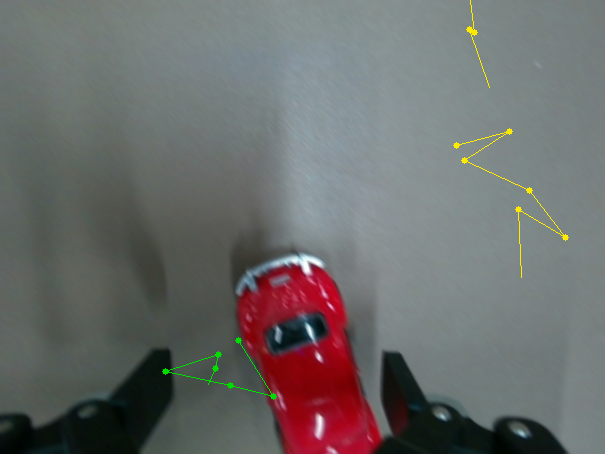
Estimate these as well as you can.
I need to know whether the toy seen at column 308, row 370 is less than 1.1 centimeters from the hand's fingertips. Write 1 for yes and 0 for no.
0
